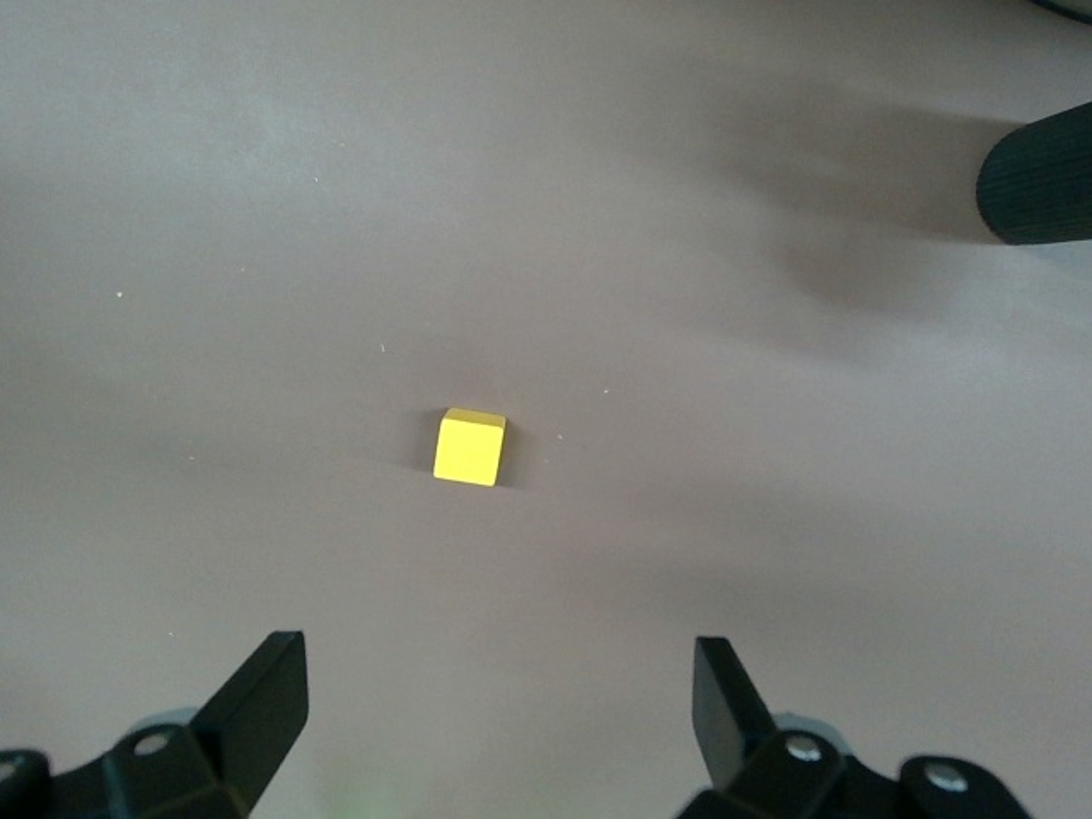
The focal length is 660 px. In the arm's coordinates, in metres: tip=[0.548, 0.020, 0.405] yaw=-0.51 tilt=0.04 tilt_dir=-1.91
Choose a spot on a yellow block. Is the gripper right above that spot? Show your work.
Yellow block: at (471, 435)
Spot straight below the gripper: (529, 406)
Error right in the picture ≈ -0.045 m
Error up in the picture ≈ -0.016 m
Picture right, in the arm's axes = (cos(yaw), sin(yaw)) = (cos(-0.51), sin(-0.51)) = (0.873, -0.488)
Picture up, in the arm's axes = (-sin(yaw), cos(yaw)) = (0.488, 0.873)
Move = error right × picture right + error up × picture up = -0.045 × (0.873, -0.488) + (-0.016) × (0.488, 0.873) = (-0.047, 0.008) m
Target = tip + move = (0.548, 0.020) + (-0.047, 0.008) = (0.501, 0.028) m
Distance to move = √((-0.047)² + 0.008²) = 0.048 m
Lined up (within 0.02 m)? 0.048 ≥ 0.02, so no
